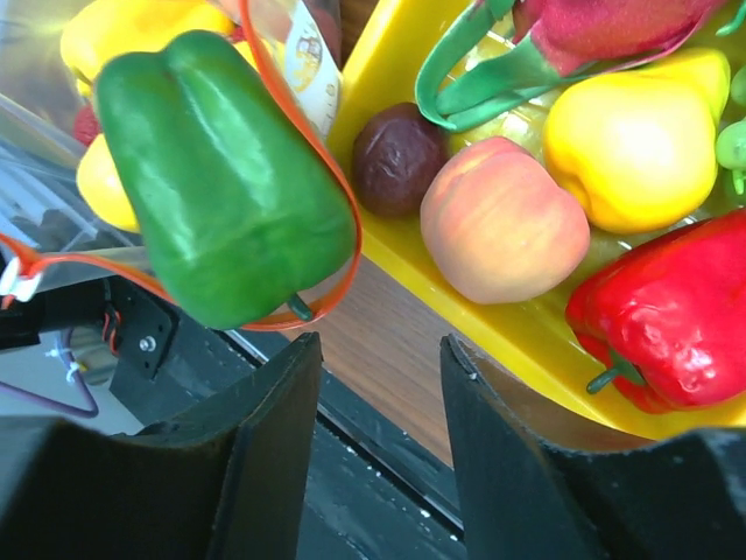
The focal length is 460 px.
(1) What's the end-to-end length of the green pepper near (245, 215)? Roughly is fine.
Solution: Judging from the image, the green pepper near (245, 215) is about 8 cm long.
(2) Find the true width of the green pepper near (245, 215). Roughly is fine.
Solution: To grasp the green pepper near (245, 215), the gripper must open about 5 cm.
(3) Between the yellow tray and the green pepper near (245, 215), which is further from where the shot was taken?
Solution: Of the green pepper near (245, 215) and the yellow tray, the more distant from the viewpoint is the yellow tray.
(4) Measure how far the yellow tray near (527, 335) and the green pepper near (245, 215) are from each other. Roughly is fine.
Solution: The actual distance between the yellow tray near (527, 335) and the green pepper near (245, 215) is close to 16 cm.
